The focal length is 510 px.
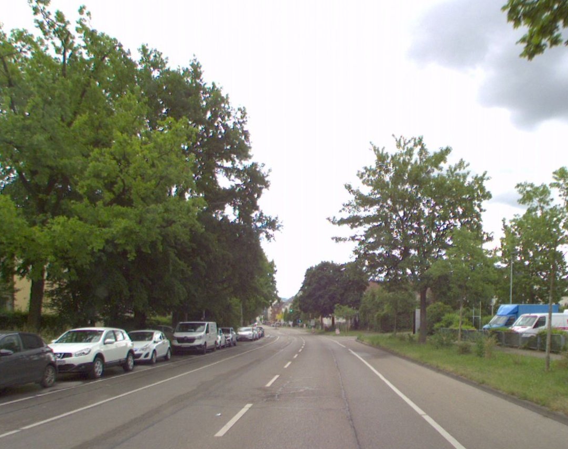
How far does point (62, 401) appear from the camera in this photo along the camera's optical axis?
36.2ft

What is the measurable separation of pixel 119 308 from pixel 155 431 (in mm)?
27709

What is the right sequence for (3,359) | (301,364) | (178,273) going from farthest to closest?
(178,273)
(301,364)
(3,359)

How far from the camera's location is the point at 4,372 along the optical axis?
1188 centimetres

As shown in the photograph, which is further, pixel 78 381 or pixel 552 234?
pixel 78 381

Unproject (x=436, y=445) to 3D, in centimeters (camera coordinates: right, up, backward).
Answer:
(194, -273, -593)

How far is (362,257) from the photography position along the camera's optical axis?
29905 mm

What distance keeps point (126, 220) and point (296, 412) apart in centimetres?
1550

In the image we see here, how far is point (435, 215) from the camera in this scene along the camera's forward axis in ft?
93.2

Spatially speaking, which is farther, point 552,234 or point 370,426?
point 552,234

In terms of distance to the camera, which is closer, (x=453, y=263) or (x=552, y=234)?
(x=552, y=234)

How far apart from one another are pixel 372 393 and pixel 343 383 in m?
2.07

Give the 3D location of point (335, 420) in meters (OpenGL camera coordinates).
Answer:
(0.84, -3.13, -7.83)

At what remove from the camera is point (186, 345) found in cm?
2886

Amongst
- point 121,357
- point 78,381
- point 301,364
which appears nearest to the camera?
point 78,381

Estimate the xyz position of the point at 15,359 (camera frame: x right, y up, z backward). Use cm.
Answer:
(-640, -322, -1236)

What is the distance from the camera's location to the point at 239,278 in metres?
49.8

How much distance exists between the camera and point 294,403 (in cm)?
982

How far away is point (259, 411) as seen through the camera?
894 cm

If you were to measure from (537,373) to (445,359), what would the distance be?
21.4 ft

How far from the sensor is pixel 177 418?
8.41m

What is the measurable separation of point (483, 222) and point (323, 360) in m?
14.1

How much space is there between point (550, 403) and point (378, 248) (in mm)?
20473
